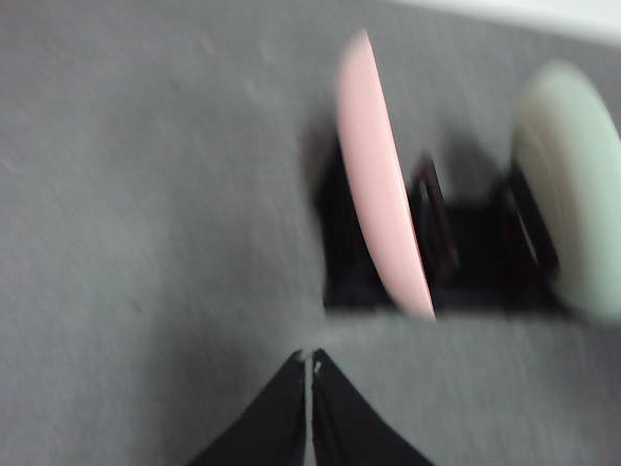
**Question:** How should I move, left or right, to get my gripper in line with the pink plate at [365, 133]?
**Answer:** Right

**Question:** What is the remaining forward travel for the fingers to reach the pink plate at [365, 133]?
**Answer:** 0.163 meters

